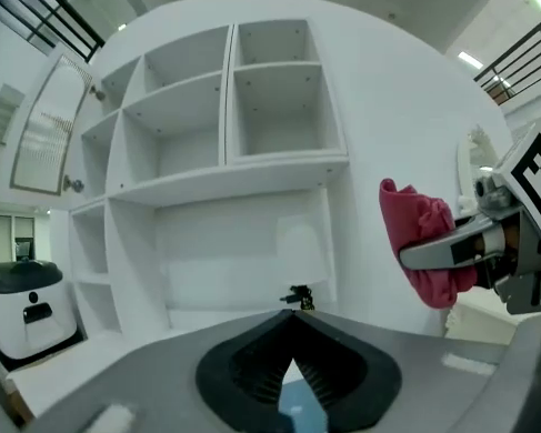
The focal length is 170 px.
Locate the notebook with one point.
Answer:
(308, 415)

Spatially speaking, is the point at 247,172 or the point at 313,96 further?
the point at 313,96

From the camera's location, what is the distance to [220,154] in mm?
380

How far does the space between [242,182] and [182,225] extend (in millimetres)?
342

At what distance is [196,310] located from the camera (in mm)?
575

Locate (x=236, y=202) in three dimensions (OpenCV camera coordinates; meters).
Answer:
(-0.126, -0.051, 0.614)

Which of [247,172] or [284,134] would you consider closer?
[247,172]

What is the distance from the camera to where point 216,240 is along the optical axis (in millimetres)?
611

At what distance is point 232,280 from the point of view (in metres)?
0.592

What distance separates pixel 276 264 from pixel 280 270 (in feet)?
0.612

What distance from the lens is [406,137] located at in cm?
52.8

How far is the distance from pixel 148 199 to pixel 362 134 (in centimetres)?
75.8

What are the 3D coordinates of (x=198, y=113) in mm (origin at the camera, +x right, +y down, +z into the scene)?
(-276, -389, 570)

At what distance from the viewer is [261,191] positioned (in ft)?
1.865

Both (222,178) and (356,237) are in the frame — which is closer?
(356,237)

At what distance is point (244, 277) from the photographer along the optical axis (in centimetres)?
58.8

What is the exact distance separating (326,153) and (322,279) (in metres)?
0.288

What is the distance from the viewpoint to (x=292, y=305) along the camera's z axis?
0.550 metres
